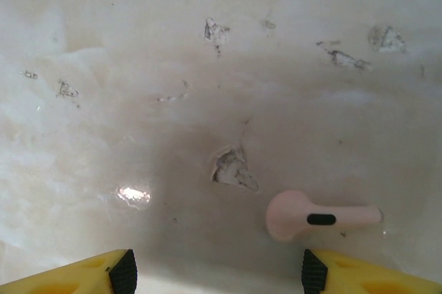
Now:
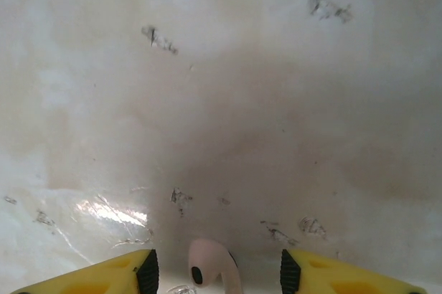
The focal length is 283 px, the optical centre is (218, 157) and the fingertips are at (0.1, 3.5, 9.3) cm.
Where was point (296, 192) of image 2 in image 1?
out of view
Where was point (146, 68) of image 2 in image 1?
out of view
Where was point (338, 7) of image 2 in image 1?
out of view
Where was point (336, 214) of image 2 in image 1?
[418, 13]
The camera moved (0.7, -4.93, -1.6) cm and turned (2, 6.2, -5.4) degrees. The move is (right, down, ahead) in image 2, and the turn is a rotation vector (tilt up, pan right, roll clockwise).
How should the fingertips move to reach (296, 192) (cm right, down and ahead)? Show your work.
In image 1: out of view, so can't triangulate
Estimated depth ~ 9.6 cm
Right of the camera = (x - centre x) * depth / focal length = (296 - 218) * 9.6 / 283 = 2.6 cm
Down from the camera = (y - centre y) * depth / focal length = (192 - 157) * 9.6 / 283 = 1.2 cm
From the fingertips = (right, down, depth) - fingertips = (2.6, 1.2, 9.6) - (0.1, 3.5, 9.3) = (2.5, -2.3, 0.3) cm
If I closed now, would that point be between the fingertips? no
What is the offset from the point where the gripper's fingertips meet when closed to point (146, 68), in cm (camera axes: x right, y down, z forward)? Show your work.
In image 1: out of view, so can't triangulate
Estimated depth ~ 9.4 cm
Right of the camera = (x - centre x) * depth / focal length = (146 - 218) * 9.4 / 283 = -2.4 cm
Down from the camera = (y - centre y) * depth / focal length = (68 - 157) * 9.4 / 283 = -3.0 cm
From the fingertips = (right, down, depth) - fingertips = (-2.4, -3.0, 9.4) - (0.1, 3.5, 9.3) = (-2.5, -6.5, 0.1) cm
If I closed now, would that point be between the fingertips? no
